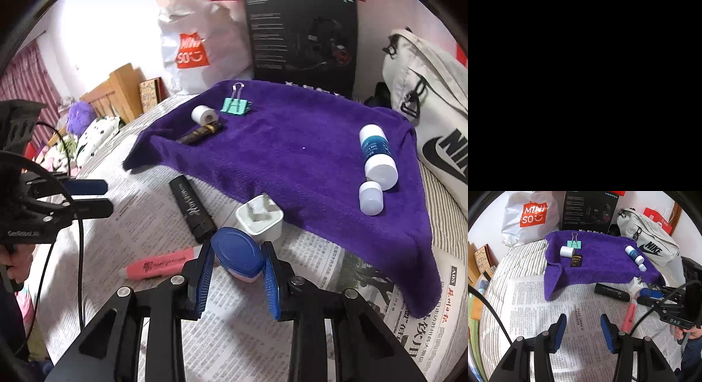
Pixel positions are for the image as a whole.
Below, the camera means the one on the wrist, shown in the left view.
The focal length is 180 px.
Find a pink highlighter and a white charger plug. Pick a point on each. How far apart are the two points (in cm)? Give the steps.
Pink highlighter: pixel (159, 263), depth: about 12.4 cm
White charger plug: pixel (259, 219), depth: about 12.0 cm
Difference across the image: about 8.4 cm
Depth difference = 12.4 - 12.0 = 0.4 cm
Total distance = sqrt(difference across the image^2 + depth difference^2) = sqrt(8.4^2 + 0.4^2) = 8.4 cm
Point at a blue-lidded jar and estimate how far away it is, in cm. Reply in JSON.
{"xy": [236, 254], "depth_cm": 9.9}
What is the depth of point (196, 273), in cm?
8.2
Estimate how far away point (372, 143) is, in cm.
14.0
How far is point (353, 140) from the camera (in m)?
0.192
